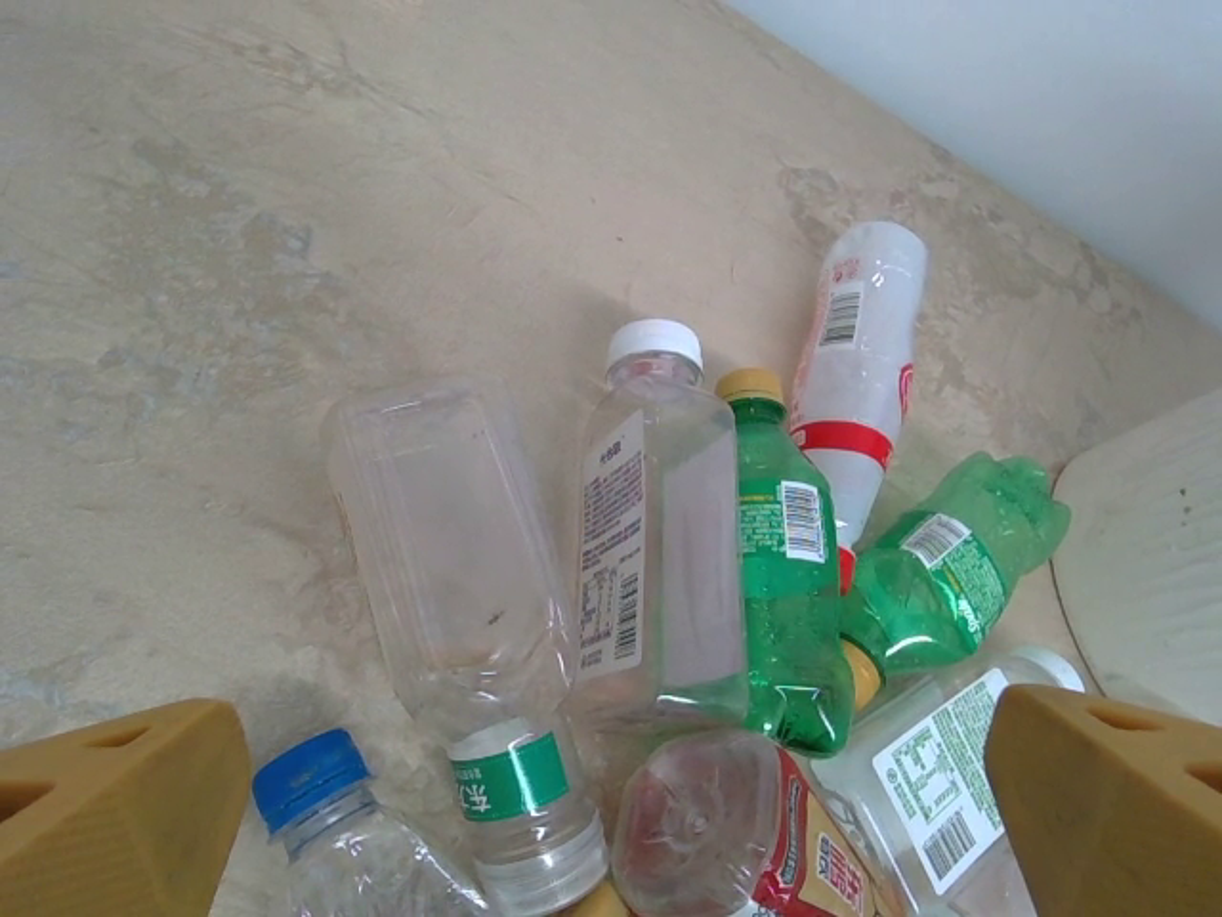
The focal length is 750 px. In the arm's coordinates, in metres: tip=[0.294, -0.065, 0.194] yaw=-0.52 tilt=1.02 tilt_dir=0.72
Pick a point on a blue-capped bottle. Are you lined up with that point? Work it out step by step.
Blue-capped bottle: pixel (335, 812)
Spot straight below the gripper: (365, 787)
Offset right in the image ≈ -0.008 m
Offset up in the image ≈ -0.007 m
Image right, in the arm's axes = (cos(yaw), sin(yaw)) = (cos(-0.52), sin(-0.52)) = (0.868, -0.497)
Image up, in the arm's axes = (-sin(yaw), cos(yaw)) = (0.497, 0.868)
Move = offset right · image right + offset up · image up = -0.008 · (0.868, -0.497) + (-0.007) · (0.497, 0.868) = (-0.010, -0.002) m
Target = tip + move = (0.294, -0.065) + (-0.010, -0.002) = (0.284, -0.067) m
Length of the move = √((-0.010)² + (-0.002)²) = 0.010 m
Lined up (within 0.02 m)? 0.010 < 0.02, so yes
